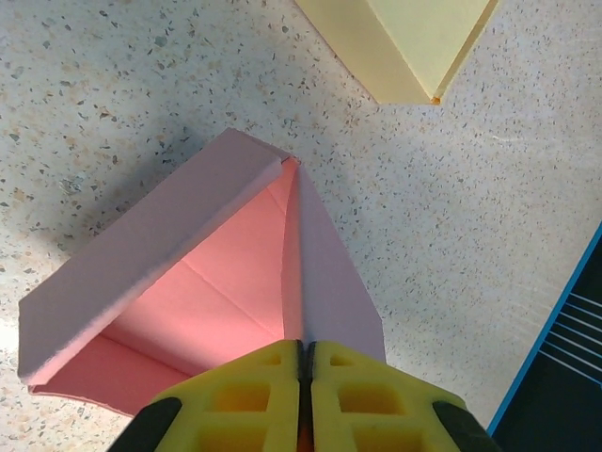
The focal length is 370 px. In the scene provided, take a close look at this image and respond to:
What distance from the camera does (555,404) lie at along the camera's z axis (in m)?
0.571

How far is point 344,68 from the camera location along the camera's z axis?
0.212 m

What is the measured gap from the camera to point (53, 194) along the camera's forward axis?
5.90 inches

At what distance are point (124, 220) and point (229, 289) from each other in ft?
0.260

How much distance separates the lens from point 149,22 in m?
0.150

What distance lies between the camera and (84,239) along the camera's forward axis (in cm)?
16.2

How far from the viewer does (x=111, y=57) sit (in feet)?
0.482

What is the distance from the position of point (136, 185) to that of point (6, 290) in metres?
0.068

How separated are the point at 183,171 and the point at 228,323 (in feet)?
0.334

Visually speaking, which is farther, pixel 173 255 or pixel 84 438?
pixel 84 438

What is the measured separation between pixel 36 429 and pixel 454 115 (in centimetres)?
32.5

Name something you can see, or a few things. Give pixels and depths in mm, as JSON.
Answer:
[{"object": "pink paper box", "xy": [188, 301], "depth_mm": 189}]

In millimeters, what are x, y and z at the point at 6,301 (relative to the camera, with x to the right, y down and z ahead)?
(-124, 32, 152)

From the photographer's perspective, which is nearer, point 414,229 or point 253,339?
point 253,339

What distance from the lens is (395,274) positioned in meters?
0.302

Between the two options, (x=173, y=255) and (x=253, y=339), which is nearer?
(x=173, y=255)

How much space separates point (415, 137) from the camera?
264 mm

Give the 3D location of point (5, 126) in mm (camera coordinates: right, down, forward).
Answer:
(-110, -37, 135)
